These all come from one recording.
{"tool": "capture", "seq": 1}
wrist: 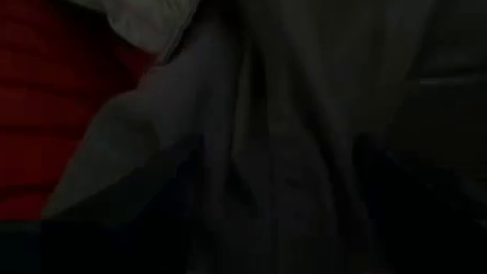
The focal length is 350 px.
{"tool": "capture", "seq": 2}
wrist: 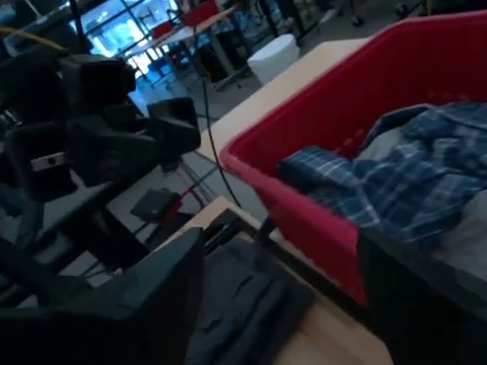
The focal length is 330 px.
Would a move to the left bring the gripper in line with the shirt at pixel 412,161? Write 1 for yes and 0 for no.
0
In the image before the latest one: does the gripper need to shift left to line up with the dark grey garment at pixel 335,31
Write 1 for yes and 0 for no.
0
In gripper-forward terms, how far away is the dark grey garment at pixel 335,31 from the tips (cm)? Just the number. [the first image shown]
2.6
